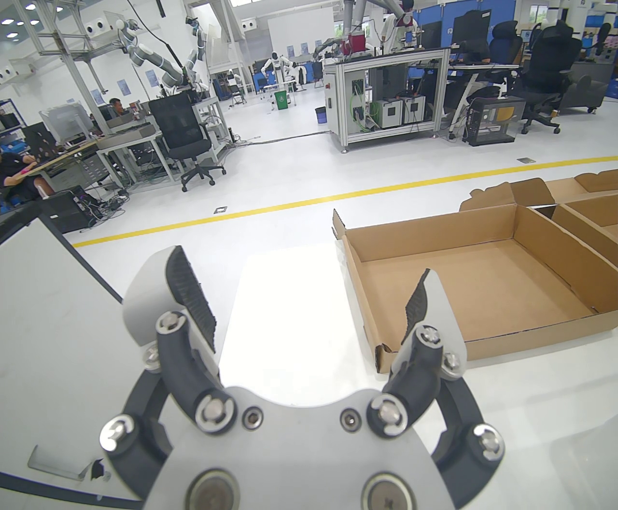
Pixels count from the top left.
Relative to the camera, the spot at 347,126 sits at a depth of 9.5 ft.
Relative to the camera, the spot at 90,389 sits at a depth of 1.4 ft.
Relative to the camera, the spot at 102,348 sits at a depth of 1.6 ft.
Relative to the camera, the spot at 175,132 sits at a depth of 9.1 ft.
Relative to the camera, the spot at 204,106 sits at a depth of 10.3 ft.
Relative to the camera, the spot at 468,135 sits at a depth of 8.4 ft.
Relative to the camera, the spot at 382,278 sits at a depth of 1.3 ft.
